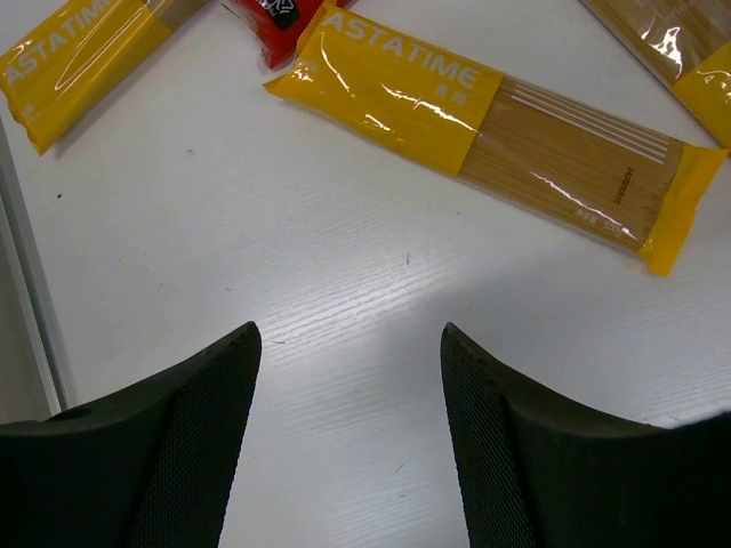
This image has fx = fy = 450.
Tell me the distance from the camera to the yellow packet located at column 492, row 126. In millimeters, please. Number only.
298
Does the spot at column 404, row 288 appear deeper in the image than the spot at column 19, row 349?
nope
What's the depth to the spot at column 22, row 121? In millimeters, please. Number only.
352
